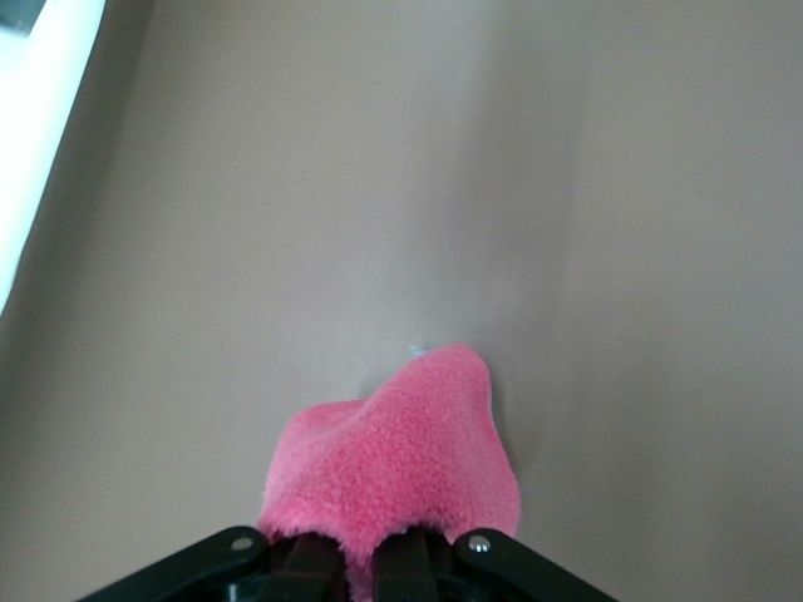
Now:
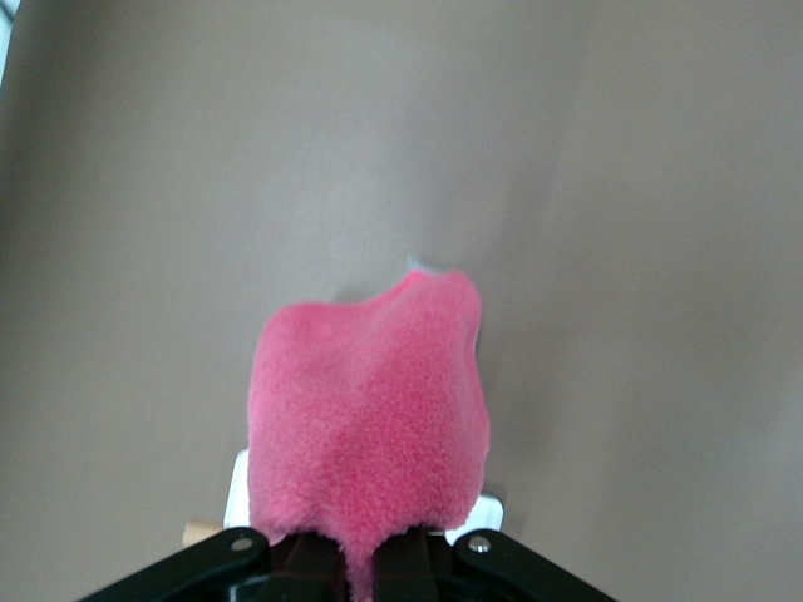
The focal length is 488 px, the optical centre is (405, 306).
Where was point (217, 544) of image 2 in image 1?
on the gripper
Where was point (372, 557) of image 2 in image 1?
on the gripper
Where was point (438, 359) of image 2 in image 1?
moved
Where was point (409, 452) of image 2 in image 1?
moved
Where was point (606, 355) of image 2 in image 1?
out of view
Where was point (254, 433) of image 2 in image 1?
moved
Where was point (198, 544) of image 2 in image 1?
on the gripper
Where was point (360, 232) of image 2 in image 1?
hidden
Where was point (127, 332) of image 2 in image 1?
out of view
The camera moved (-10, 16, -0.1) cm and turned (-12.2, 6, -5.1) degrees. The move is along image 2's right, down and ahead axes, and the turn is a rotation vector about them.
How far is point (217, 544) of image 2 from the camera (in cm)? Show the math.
Match in image 1: it moves with the camera, so can't triangulate
Depth by eye ≈ 10.9 cm
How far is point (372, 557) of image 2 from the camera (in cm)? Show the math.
Match in image 1: it moves with the camera, so can't triangulate
Depth by eye ≈ 11.0 cm
